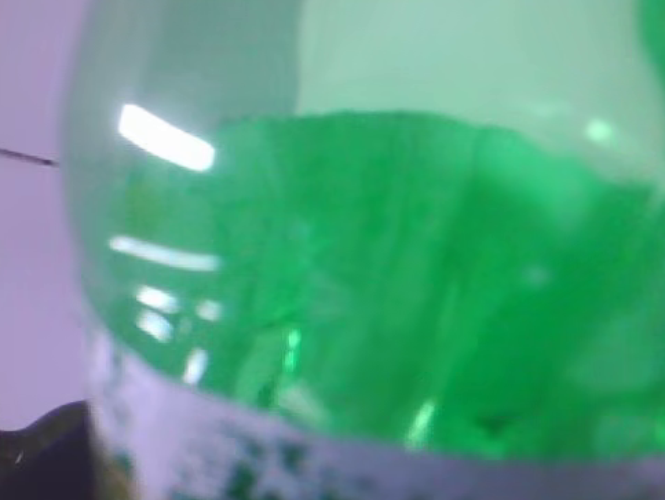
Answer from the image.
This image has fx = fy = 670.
Distance to pixel (43, 72) exceeds distance to pixel (37, 493) by how much, in centimetres? 27.5 cm
What's the z-distance of pixel (81, 444) from the camera, in centimetres? 8.4 cm
I'm checking: pixel (48, 73) further than 20 cm from the camera? Write 1 for yes and 0 for no. 1
How far from pixel (37, 493) is pixel (37, 39), in centimetres? 32.2 cm
Tell me if pixel (15, 108) is beyond 78 cm from the camera. Write 1 for yes and 0 for no. 0
What distance separates pixel (37, 39) from the camera, in centimetres? 34.2 cm
